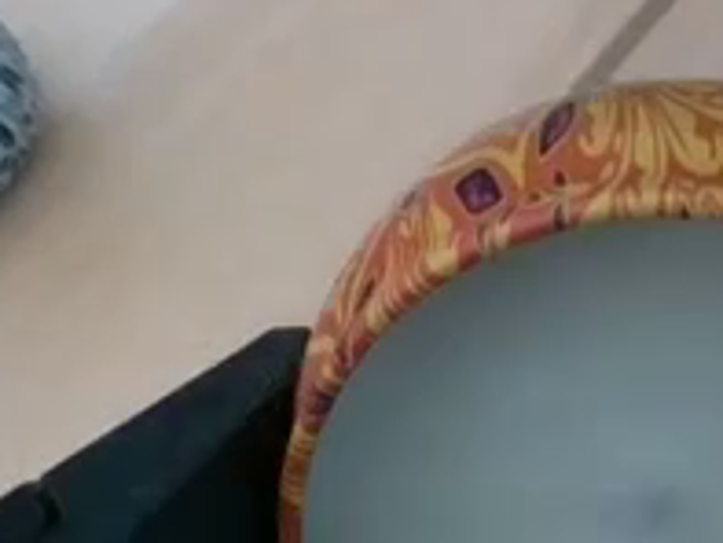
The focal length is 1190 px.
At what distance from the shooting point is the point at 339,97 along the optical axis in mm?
292

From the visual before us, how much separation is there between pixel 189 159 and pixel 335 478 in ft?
0.697

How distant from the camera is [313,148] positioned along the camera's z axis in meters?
0.287

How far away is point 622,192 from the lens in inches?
3.09

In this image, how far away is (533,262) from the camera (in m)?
0.083

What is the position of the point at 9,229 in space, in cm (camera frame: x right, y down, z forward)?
(-8.3, -1.1, 30.3)

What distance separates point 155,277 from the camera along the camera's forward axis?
11.22 inches

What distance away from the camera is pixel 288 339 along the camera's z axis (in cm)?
10.7

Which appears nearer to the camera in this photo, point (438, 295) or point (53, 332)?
point (438, 295)

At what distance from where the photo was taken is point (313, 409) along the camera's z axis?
8.9cm

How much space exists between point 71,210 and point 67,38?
0.179ft

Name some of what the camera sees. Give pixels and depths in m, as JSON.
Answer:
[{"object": "orange-patterned candle tin", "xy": [691, 449], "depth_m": 0.087}]

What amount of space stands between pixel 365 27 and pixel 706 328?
0.743 feet

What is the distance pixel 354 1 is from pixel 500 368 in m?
0.229

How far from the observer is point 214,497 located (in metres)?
0.084

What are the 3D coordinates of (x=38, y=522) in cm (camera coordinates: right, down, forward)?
(-1.9, 1.5, 7.6)

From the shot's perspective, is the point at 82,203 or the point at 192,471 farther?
the point at 82,203

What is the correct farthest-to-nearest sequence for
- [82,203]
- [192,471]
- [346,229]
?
1. [82,203]
2. [346,229]
3. [192,471]
